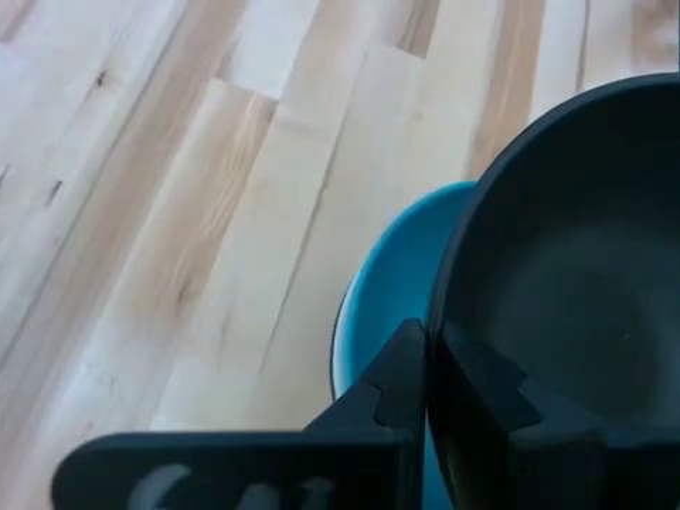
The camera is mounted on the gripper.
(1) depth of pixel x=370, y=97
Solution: 0.327 meters.
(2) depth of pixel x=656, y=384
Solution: 0.145 meters.
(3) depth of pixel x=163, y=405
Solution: 0.246 meters.
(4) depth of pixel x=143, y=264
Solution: 0.266 meters.
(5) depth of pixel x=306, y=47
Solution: 0.330 meters.
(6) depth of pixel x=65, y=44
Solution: 0.300 meters.
